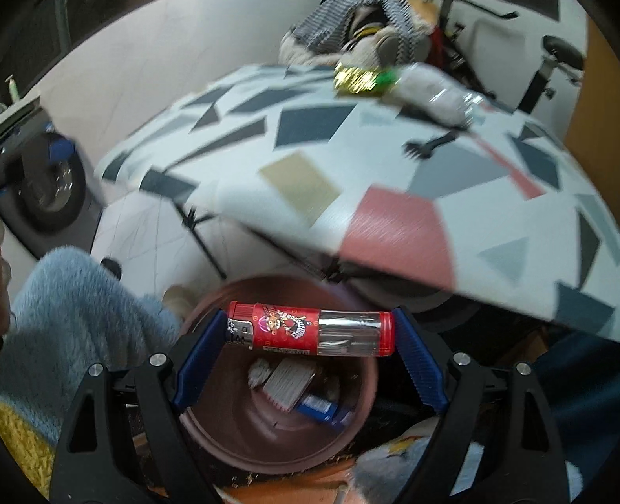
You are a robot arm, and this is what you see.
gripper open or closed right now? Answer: Closed on an object, jaws partly apart.
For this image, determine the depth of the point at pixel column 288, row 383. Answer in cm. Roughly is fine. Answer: 39 cm
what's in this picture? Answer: A gripper holds a red lighter above a brownish round tub with some litter in it, next to a table with a geometric-patterned top and a washing machine in the background.
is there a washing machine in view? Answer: Yes, there's a front-loading one on the left.
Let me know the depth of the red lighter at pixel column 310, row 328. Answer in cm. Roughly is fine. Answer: 11 cm
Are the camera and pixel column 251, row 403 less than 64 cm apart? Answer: Yes
